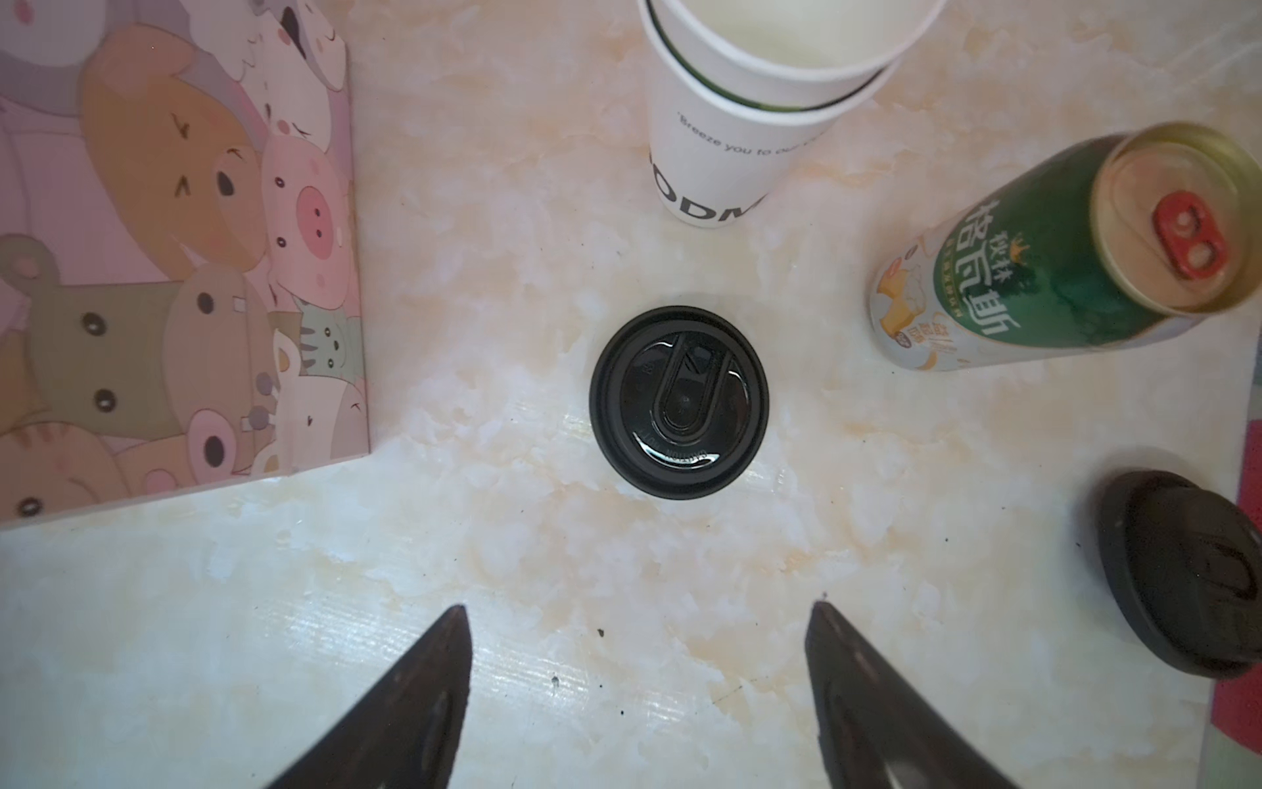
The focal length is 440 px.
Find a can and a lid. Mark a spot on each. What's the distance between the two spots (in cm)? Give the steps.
Can: pixel (1115, 244), depth ≈ 12.7 cm
Lid: pixel (677, 404), depth ≈ 20.6 cm
Offset across the image ≈ 12.8 cm
Depth offset = 20.6 - 12.7 = 7.9 cm
Total distance = √(offset across the image² + depth offset²) = √(12.8² + 7.9²) = 15.0 cm
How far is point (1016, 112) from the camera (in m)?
0.252
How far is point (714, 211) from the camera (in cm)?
21.2
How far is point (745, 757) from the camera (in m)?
0.223
